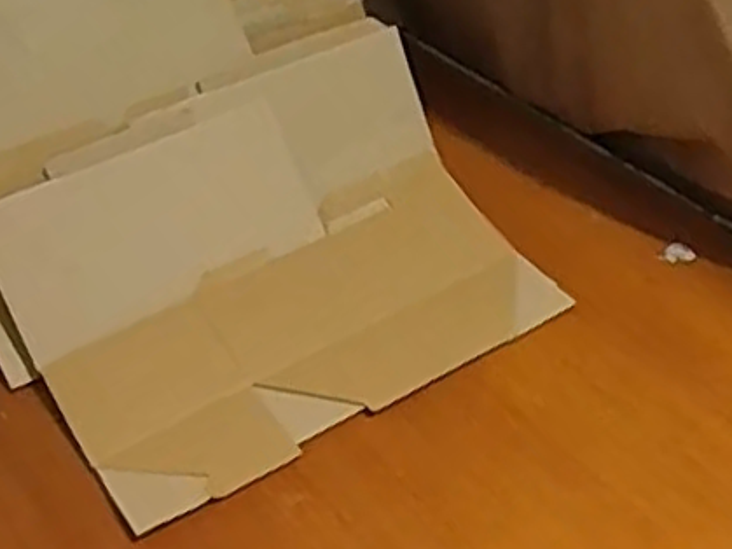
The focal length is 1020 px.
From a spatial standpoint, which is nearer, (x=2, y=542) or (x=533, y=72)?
(x=2, y=542)

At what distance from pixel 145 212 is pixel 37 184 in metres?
0.089

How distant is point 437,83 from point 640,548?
474 millimetres

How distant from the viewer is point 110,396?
77.4 cm

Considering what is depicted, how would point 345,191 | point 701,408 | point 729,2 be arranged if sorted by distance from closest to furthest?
point 729,2
point 701,408
point 345,191

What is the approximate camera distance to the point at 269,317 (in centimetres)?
83.1

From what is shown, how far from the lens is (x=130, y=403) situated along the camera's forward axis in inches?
30.36

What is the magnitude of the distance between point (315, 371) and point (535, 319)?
0.188 metres

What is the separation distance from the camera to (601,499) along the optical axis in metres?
0.718

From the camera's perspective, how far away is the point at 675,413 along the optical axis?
776 millimetres

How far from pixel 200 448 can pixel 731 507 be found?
0.380 metres

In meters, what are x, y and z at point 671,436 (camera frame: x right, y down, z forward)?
(0.226, 0.120, 0.758)

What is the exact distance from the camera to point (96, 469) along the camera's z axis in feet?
2.383

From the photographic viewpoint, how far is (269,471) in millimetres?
739

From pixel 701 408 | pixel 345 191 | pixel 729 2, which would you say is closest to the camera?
pixel 729 2

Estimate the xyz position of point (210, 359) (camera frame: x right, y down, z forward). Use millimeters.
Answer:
(-123, 67, 802)

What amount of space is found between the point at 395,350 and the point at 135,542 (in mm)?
249

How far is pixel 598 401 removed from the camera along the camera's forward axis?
0.783 meters

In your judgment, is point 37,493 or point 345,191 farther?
point 345,191

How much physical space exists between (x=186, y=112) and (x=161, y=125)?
24 millimetres

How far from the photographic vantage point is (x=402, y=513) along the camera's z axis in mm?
714

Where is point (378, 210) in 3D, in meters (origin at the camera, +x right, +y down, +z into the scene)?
(0.011, -0.057, 0.914)

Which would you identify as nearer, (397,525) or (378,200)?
(397,525)
